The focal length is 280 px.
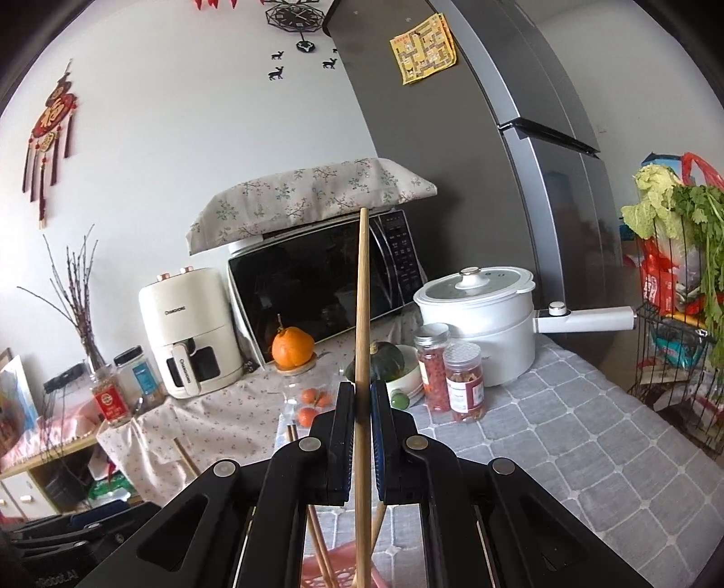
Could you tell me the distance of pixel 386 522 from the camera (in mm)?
267

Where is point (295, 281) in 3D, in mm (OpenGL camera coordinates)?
(-147, 79, -580)

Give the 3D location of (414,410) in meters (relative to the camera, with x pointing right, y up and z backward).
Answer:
(0.090, -0.163, -0.473)

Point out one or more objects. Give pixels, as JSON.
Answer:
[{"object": "single chopstick", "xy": [362, 294]}]

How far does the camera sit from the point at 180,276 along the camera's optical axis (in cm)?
52.4

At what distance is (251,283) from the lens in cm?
53.9

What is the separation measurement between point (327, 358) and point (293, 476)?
533 millimetres

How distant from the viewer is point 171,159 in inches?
25.72

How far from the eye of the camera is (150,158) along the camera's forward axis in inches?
24.32

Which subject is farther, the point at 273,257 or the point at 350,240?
the point at 350,240

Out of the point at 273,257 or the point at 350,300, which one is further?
the point at 350,300

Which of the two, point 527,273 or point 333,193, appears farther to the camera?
point 333,193

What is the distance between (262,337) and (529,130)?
2.548ft

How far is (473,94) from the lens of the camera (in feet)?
1.58

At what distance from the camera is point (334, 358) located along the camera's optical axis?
0.62 metres

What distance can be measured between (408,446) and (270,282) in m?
0.54

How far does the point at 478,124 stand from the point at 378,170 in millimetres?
290

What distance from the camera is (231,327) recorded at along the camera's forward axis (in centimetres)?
63.4
